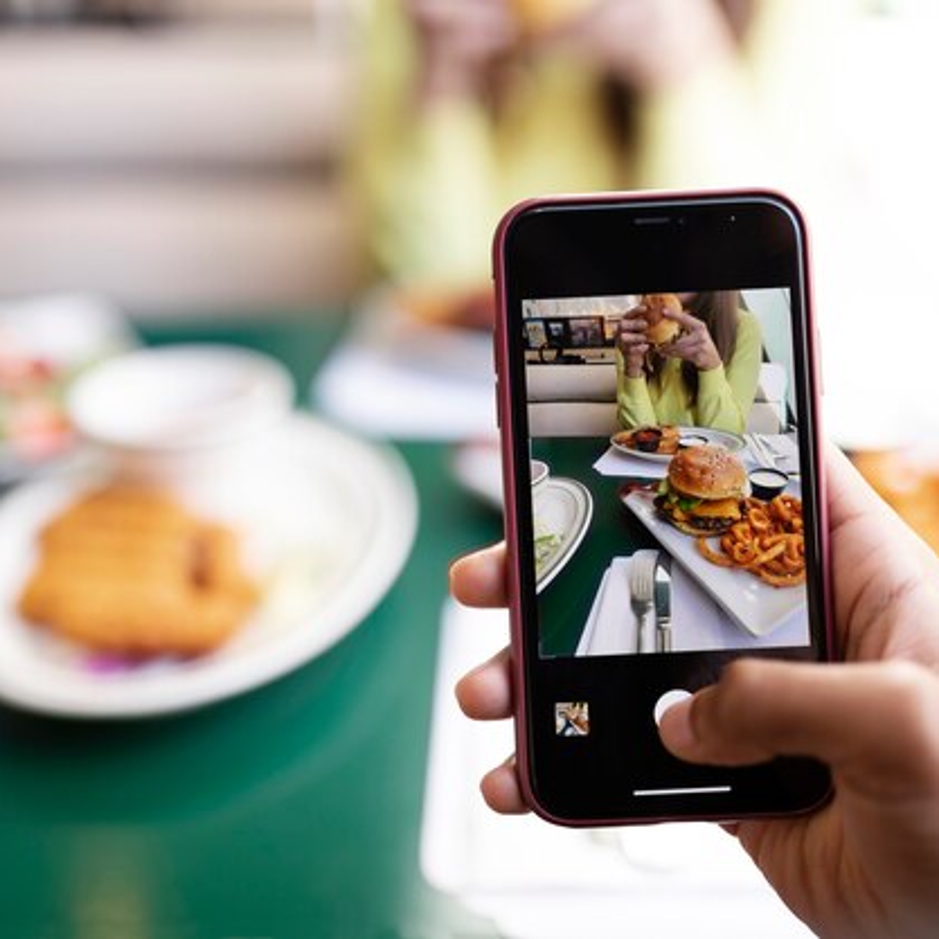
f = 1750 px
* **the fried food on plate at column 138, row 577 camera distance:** 940 millimeters
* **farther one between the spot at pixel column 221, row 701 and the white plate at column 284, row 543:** the white plate at column 284, row 543
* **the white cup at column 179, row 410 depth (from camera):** 1098 millimeters
